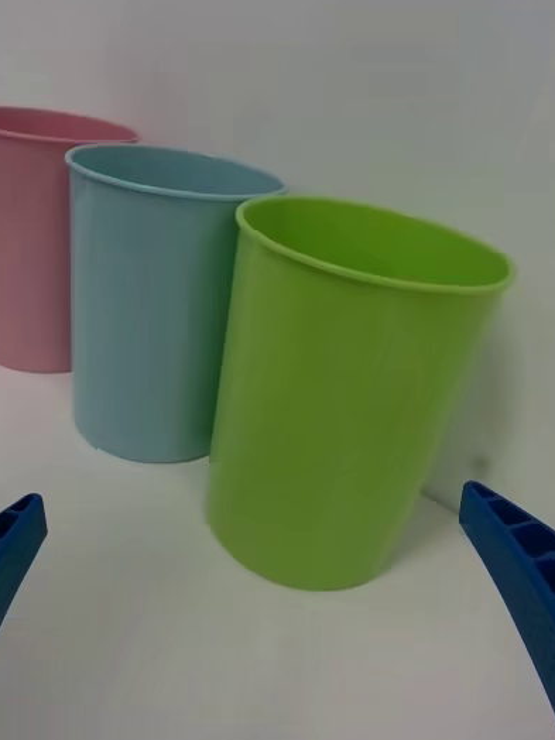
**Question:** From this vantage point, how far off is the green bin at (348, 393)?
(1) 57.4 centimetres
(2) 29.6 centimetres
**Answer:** 2

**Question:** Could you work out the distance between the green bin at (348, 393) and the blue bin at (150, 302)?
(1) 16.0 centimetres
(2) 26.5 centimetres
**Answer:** 1

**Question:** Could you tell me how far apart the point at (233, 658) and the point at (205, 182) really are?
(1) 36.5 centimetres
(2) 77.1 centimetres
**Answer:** 1

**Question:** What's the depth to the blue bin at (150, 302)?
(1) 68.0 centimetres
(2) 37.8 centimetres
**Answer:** 2

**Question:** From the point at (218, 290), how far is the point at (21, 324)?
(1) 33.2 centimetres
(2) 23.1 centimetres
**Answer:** 2

